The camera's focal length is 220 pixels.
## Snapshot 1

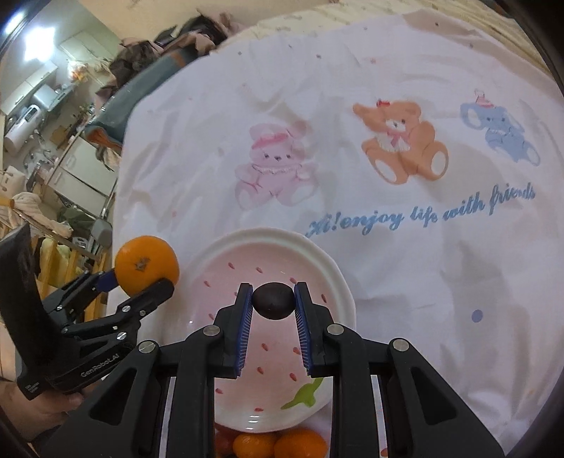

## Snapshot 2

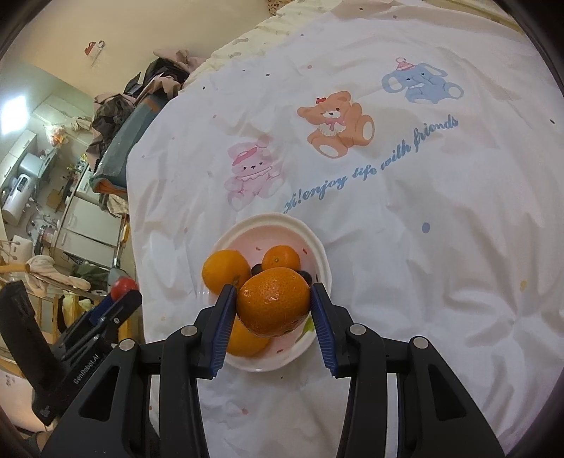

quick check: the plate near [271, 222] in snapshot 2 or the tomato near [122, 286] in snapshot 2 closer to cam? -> The tomato
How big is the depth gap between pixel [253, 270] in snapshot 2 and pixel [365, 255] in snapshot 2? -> 2.6 in
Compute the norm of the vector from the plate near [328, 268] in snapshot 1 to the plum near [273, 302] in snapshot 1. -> 3.1 in
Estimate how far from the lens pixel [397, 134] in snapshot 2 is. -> 8.5 in
